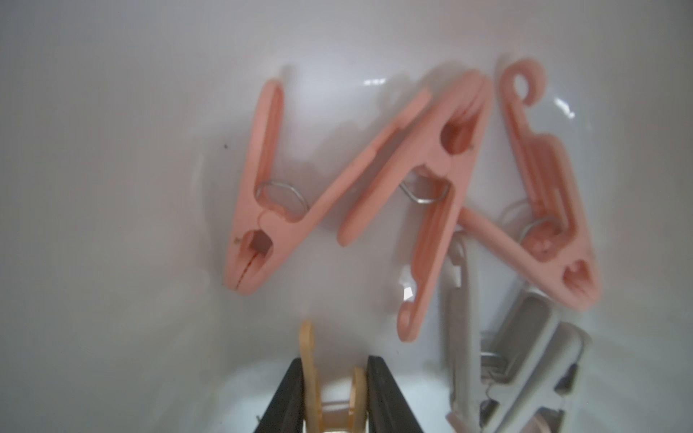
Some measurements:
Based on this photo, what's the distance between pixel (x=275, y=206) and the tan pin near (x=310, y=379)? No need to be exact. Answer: 0.06 m
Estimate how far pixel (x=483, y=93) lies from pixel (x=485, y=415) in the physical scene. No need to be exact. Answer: 0.11 m
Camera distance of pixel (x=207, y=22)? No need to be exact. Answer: 0.07 m
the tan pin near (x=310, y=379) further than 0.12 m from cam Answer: no
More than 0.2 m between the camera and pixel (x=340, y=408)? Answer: no
